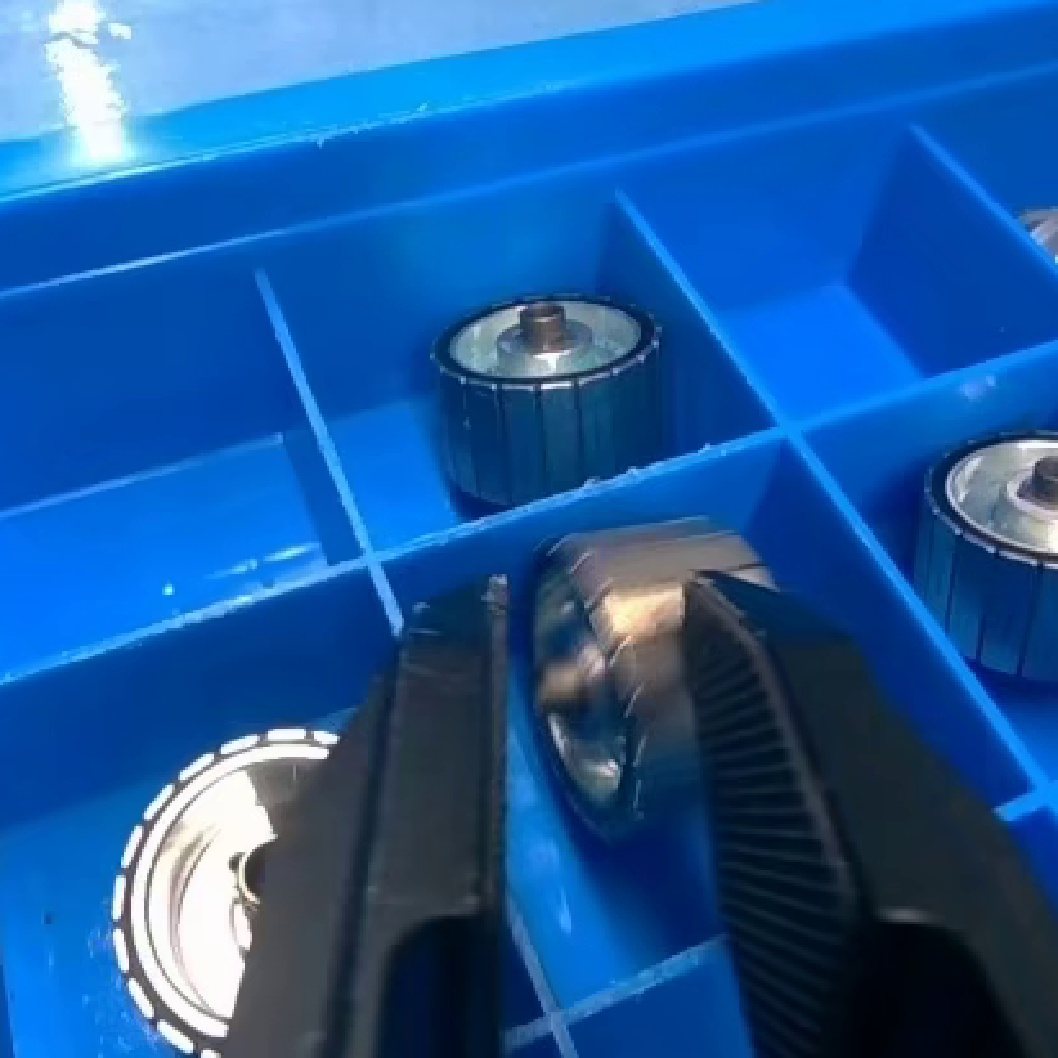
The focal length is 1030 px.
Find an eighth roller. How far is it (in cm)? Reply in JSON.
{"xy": [606, 660], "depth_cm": 10.4}
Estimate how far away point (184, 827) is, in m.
0.109
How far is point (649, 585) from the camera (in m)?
0.107
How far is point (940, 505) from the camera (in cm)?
13.8
